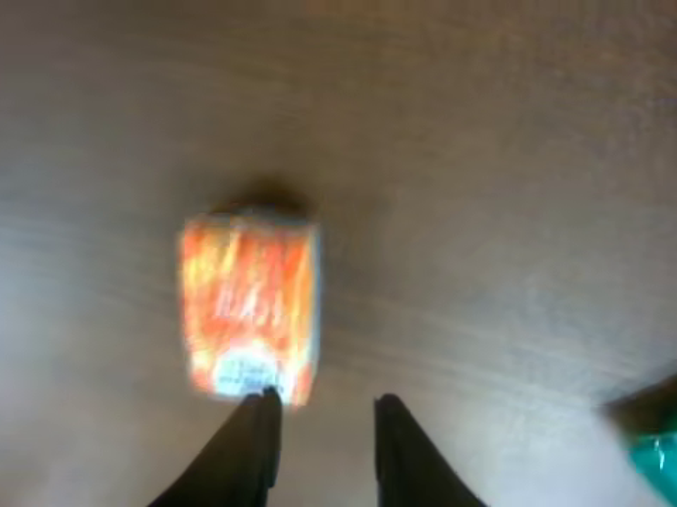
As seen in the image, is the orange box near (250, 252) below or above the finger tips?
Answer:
above
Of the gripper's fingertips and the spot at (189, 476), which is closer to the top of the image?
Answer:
the gripper's fingertips
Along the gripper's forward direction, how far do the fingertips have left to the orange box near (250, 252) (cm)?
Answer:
7.0 centimeters
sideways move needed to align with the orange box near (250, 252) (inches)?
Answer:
left by 0.9 inches
